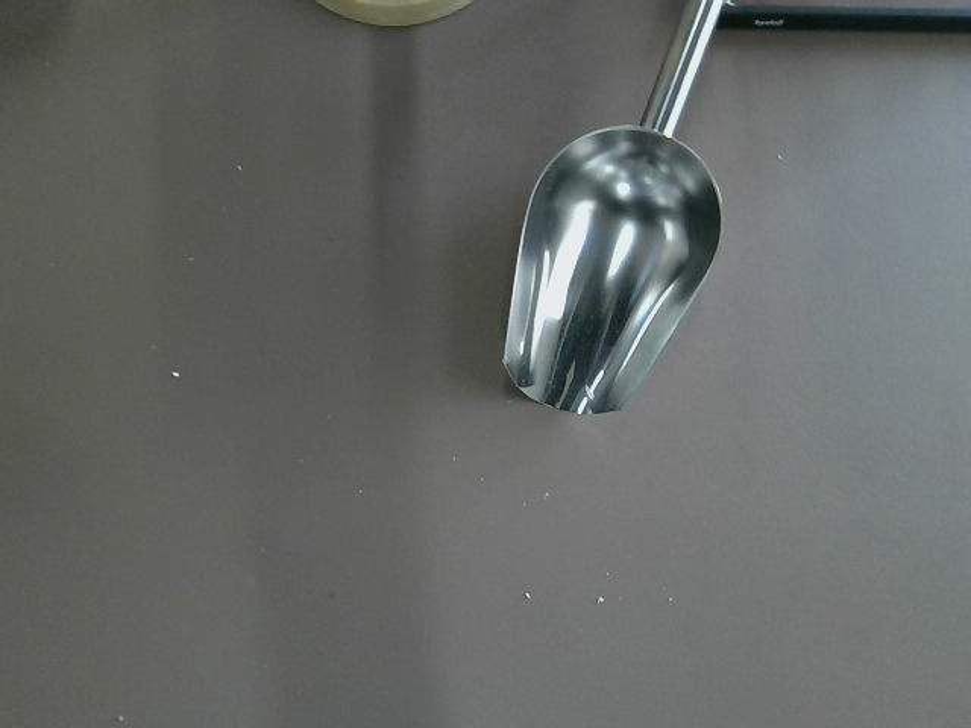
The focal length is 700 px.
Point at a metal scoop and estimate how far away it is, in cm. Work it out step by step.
Position in the image: (622, 228)
Endpoints: (538, 184), (719, 220)
Size in pixels = √((719 - 538)² + (220 - 184)²) = 185 px
Physical size ≈ 9.1 cm
Distance = focal length · physical size / size in pixels = 700 · 9.1 / 185 = 34.4 cm
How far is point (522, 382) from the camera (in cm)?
36.8
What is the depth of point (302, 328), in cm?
38.4
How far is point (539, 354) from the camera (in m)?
0.37
